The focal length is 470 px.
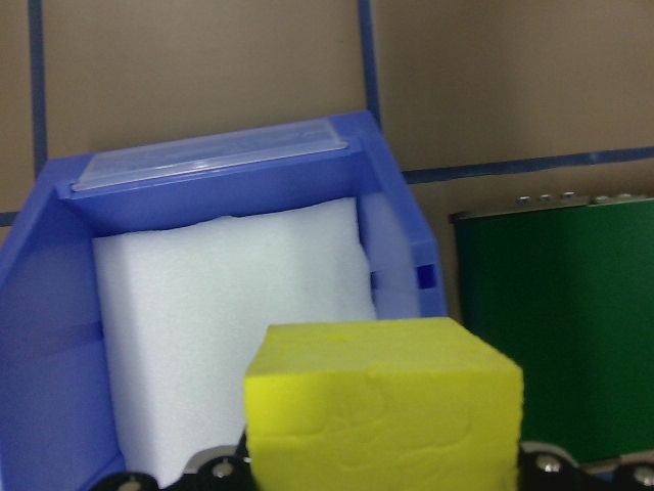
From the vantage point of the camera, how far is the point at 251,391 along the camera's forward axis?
10.8 cm

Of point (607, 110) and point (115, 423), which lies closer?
point (115, 423)

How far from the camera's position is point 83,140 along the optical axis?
33.6 centimetres

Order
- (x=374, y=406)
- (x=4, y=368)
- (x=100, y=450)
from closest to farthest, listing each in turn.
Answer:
(x=374, y=406), (x=4, y=368), (x=100, y=450)

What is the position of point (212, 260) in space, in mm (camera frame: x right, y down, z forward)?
(-77, 9, 304)

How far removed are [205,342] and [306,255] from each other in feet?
0.28

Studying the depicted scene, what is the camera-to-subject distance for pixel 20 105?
0.34 meters

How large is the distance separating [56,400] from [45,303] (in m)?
0.05

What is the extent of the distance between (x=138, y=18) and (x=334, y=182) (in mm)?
195

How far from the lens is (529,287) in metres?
0.28

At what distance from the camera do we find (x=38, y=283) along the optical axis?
0.774ft

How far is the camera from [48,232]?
0.25 m

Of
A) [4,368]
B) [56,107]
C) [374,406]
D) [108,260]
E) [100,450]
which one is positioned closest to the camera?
[374,406]

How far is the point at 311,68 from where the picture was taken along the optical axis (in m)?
0.35

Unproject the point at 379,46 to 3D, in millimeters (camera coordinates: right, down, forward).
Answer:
(36, -149, 353)

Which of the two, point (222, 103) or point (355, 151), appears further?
point (222, 103)

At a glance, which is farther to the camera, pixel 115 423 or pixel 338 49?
pixel 338 49

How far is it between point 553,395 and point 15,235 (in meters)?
0.30

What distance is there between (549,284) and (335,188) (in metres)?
0.14

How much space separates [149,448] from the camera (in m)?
0.29

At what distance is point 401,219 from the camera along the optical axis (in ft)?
0.72

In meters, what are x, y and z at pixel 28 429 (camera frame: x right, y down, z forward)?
(-0.137, 0.083, 0.213)

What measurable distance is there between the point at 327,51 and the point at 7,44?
231 mm
